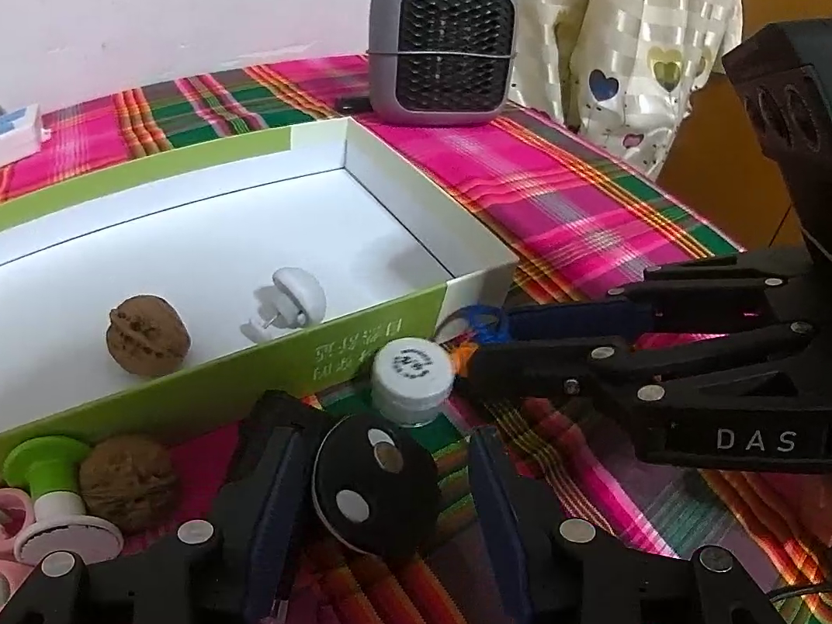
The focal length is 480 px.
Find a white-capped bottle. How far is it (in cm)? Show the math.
Pixel: (412, 377)
Opposite edges: (371, 372), (450, 392)
Apparent size = sqrt((450 - 371)**2 + (392 - 372)**2) = 81 px
True size ~ 2.7 cm
Depth = focal length * true size / apparent size = 480 * 2.7 / 81 = 16.0 cm
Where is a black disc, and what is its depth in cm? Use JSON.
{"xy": [376, 486], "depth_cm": 12.2}
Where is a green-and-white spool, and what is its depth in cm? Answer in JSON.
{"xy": [57, 490], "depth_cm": 10.6}
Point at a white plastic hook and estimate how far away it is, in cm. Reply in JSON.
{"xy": [288, 303], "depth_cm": 18.2}
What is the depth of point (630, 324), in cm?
15.4
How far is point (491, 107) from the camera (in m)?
0.35
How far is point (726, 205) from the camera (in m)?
0.81
